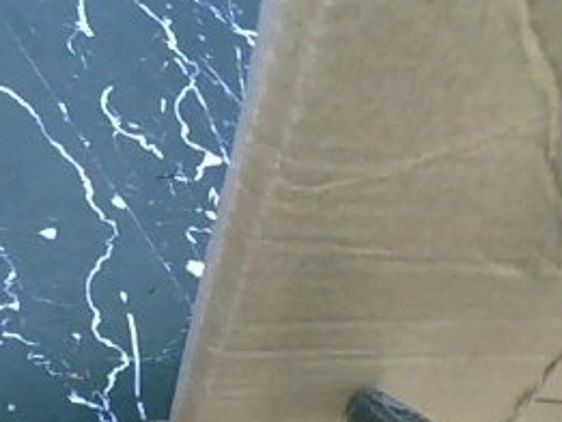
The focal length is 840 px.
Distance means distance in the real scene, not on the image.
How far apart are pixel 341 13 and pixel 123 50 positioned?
10.03 inches

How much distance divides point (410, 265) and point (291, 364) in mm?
28

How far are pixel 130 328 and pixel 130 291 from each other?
1.4 cm

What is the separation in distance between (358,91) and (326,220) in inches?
0.82

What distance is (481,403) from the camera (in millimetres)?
156

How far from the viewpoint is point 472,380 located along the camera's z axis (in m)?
0.149

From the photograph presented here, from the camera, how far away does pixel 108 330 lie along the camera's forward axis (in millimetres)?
243

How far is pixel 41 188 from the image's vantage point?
274 mm

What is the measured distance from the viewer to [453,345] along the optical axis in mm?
138

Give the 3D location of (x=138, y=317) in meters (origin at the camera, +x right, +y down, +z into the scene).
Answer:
(-0.043, 0.032, 0.249)

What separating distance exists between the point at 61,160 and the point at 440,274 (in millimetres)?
190

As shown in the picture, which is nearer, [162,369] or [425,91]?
[425,91]

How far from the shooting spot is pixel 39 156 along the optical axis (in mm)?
283

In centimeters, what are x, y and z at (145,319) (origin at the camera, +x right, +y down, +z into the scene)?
(-4.1, 3.3, 24.9)

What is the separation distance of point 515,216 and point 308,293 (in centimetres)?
2.9

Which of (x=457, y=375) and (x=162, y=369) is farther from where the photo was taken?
(x=162, y=369)

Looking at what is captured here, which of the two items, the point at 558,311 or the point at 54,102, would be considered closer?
the point at 558,311

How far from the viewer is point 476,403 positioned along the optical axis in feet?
0.510

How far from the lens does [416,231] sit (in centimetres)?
11.4

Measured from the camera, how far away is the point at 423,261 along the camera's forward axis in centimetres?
12.0

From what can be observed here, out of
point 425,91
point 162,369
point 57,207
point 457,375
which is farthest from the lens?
point 57,207

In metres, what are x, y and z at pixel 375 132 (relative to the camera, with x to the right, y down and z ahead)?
(0.010, -0.009, 0.100)

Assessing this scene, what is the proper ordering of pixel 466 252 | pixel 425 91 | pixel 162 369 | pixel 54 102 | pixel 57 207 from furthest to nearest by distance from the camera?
pixel 54 102
pixel 57 207
pixel 162 369
pixel 466 252
pixel 425 91
